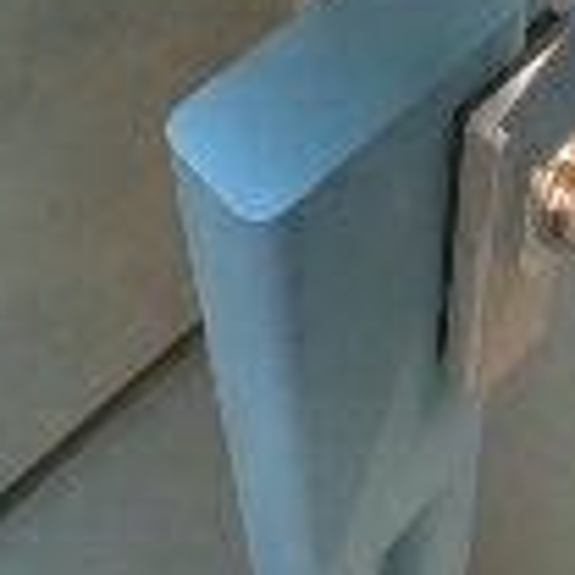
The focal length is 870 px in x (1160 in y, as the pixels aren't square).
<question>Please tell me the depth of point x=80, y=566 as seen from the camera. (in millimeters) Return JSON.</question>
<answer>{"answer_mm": 252}</answer>
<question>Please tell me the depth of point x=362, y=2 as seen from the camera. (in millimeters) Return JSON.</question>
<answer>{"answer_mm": 128}</answer>
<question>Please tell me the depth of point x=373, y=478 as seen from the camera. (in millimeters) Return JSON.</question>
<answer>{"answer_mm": 155}</answer>
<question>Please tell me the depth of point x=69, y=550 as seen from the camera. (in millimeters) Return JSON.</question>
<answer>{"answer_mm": 256}</answer>
